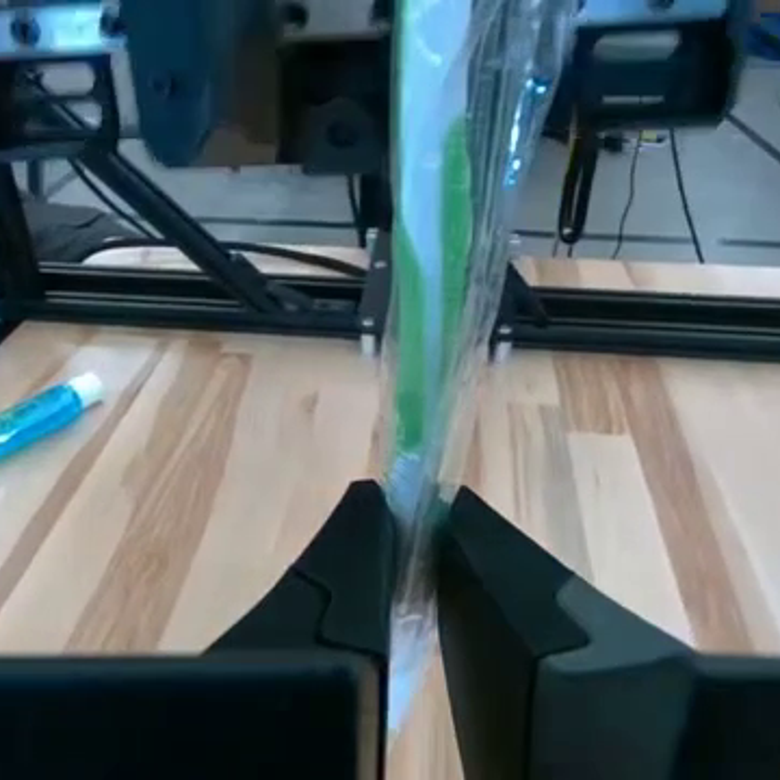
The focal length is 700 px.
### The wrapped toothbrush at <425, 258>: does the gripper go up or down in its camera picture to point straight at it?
Up.

